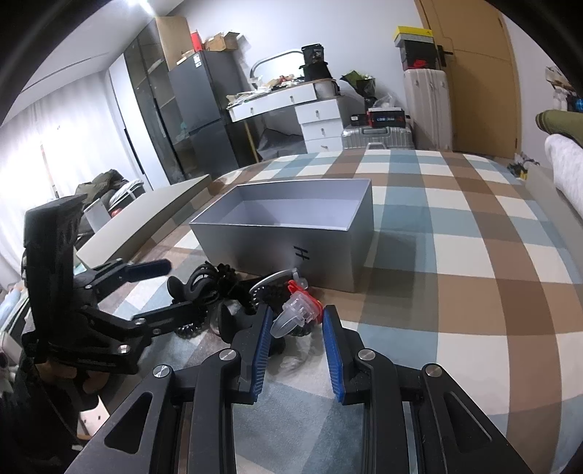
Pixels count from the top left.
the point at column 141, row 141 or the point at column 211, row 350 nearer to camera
The point at column 211, row 350.
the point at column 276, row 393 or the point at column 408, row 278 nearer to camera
The point at column 276, row 393.
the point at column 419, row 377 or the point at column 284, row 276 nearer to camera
The point at column 419, row 377.
